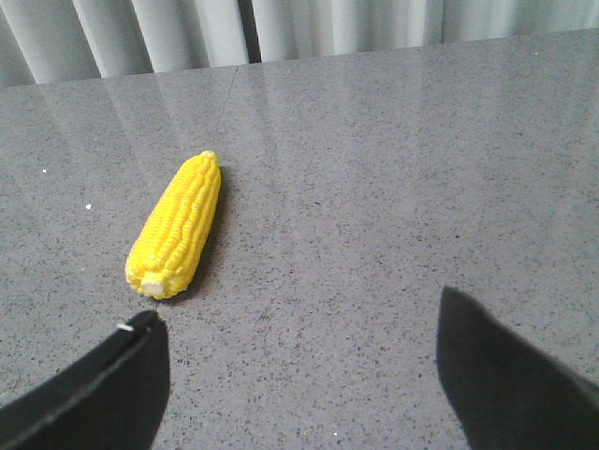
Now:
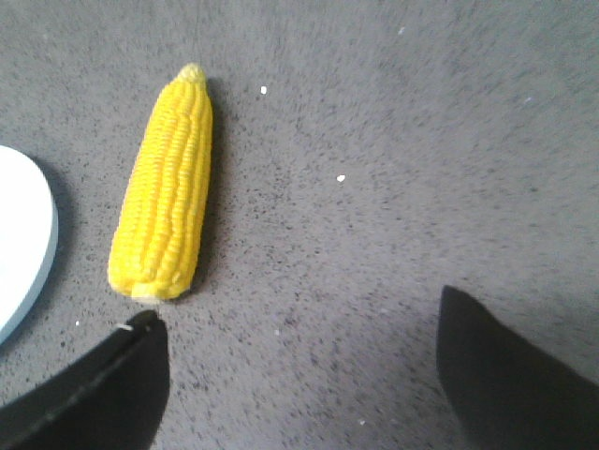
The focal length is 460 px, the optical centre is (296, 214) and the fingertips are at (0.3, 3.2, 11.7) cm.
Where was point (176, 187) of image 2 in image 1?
[188, 212]
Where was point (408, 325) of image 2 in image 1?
[358, 319]
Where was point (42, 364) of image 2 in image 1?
[49, 347]
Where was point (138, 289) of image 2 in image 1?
[148, 277]
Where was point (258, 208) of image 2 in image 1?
[248, 244]
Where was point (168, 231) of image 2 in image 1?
[179, 237]
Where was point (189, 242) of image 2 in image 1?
[193, 249]
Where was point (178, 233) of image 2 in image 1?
[185, 240]
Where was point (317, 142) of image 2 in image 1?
[298, 205]
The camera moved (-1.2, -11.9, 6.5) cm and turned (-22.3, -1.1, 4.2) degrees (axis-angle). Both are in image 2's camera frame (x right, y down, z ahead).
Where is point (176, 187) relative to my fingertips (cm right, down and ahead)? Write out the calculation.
Match in image 1: (188, 212)
Lens distortion: small
With the camera's turn undone = (188, 212) rotated by (22.3, 1.1, -4.2) degrees = (182, 32)
Shift in y = 32 - 187 = -155 px
Pixels from centre = 32 - 214 = -182 px
Depth = (focal length * move down - pixels from centre * move ahead) / shift = (460 * (-11.9) - (-182) * 6.5) / (-155) = (-5474 - (-1183)) / (-155) = -4291 / (-155) = 27.7 cm
Right of the camera = (x - centre x) * depth / focal length = (176 - 296) * 27.7 / 460 = -7.2 cm
Down from the camera = (y - centre y) * depth / focal length = (187 - 214) * 27.7 / 460 = -1.6 cm
Offset = (right, down, depth) - fingertips = (-7.2, -1.6, 27.7) - (0.3, 3.2, 11.7) = (-7.5, -4.8, 16.0) cm
If I closed now, would that point be between the fingertips? no
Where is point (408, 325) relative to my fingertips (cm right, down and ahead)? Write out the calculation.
Match in image 1: (358, 319)
Lens distortion: small
With the camera's turn undone = (358, 319) rotated by (22.3, 1.1, -4.2) degrees = (367, 133)
Shift in y = 133 - 325 = -192 px
Pixels from centre = 133 - 214 = -81 px
Depth = (focal length * move down - pixels from centre * move ahead) / shift = (460 * (-11.9) - (-81) * 6.5) / (-192) = (-5474 - (-526.5)) / (-192) = -4947.5 / (-192) = 25.8 cm
Right of the camera = (x - centre x) * depth / focal length = (408 - 296) * 25.8 / 460 = 6.3 cm
Down from the camera = (y - centre y) * depth / focal length = (325 - 214) * 25.8 / 460 = 6.2 cm
Offset = (right, down, depth) - fingertips = (6.3, 6.2, 25.8) - (0.3, 3.2, 11.7) = (6.0, 3.0, 14.1) cm
If I closed now, would that point be between the fingertips? no
